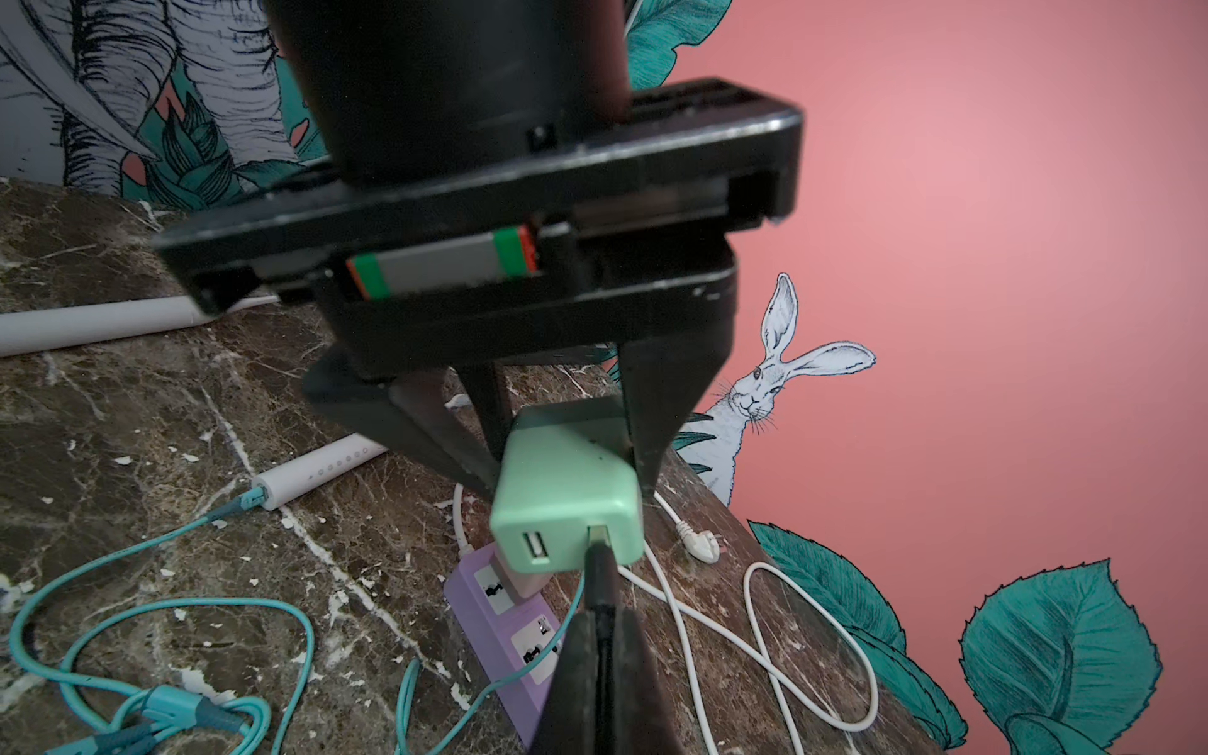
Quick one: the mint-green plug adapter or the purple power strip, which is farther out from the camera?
purple power strip
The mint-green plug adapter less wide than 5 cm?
yep
